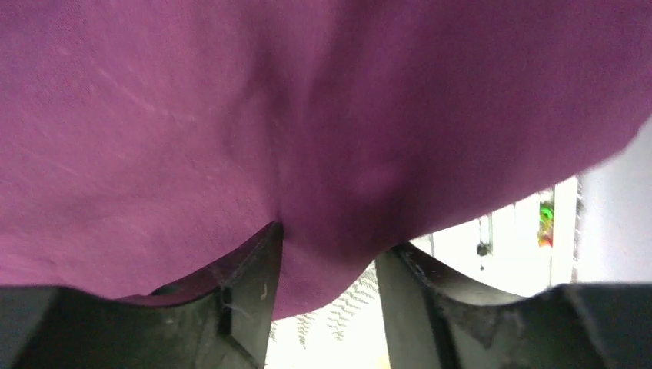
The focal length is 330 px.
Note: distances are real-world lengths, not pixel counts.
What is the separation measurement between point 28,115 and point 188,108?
78 mm

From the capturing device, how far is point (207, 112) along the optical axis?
13.4 cm

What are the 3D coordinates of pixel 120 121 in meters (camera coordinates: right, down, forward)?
(-0.089, -0.028, 0.140)

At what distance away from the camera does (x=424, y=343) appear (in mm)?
65

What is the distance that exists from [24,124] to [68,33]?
5.0 cm

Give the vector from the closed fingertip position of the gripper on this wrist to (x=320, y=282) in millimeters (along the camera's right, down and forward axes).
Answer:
(-3, 25, 4)

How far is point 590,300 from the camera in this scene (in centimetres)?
3.2

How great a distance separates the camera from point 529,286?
0.156m

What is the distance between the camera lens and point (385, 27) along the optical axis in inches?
4.36

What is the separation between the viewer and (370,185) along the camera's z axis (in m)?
0.128

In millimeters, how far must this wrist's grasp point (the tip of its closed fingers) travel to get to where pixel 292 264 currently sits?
23

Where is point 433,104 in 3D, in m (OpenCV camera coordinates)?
(0.037, -0.030, 0.118)

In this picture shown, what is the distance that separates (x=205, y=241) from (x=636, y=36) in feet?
0.605

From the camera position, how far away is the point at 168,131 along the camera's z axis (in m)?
0.139

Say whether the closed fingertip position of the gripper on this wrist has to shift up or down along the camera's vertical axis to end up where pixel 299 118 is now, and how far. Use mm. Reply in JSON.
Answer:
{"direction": "up", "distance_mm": 45}

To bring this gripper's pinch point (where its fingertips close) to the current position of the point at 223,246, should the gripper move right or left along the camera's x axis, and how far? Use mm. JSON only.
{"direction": "left", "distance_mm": 51}

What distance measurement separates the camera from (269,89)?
0.127 m

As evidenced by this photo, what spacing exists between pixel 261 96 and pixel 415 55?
5.9 cm

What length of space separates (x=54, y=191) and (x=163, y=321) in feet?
0.526

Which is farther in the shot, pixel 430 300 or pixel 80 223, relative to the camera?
pixel 80 223

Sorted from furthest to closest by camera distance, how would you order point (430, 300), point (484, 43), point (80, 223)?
point (80, 223) → point (484, 43) → point (430, 300)

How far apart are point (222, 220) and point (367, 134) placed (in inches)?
3.19

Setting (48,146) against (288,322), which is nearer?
(48,146)

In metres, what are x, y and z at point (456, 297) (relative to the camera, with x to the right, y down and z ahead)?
(0.026, 0.022, 0.067)

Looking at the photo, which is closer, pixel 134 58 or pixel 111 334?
pixel 111 334

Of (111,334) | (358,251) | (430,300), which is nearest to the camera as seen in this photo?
(111,334)

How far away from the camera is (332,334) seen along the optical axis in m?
0.185
